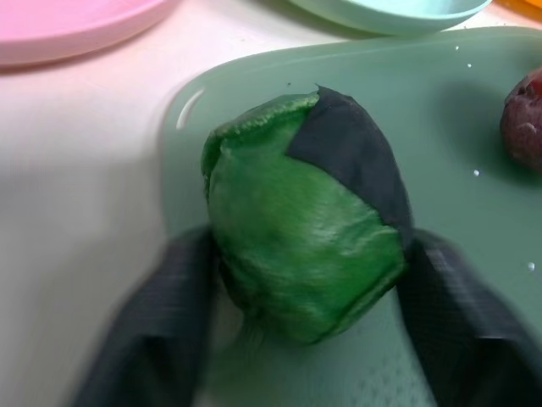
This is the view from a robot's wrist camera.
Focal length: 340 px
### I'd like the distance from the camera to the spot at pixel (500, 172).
6.1 in

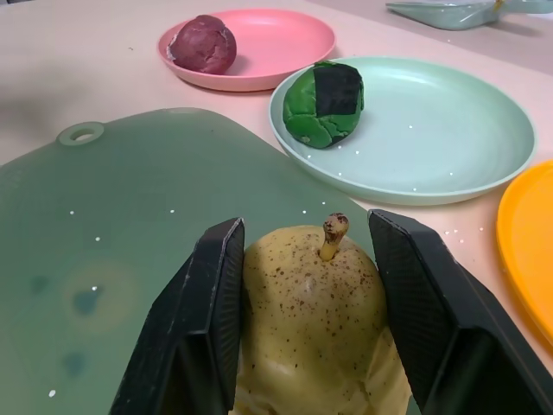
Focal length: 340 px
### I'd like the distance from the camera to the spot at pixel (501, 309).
2.4 in

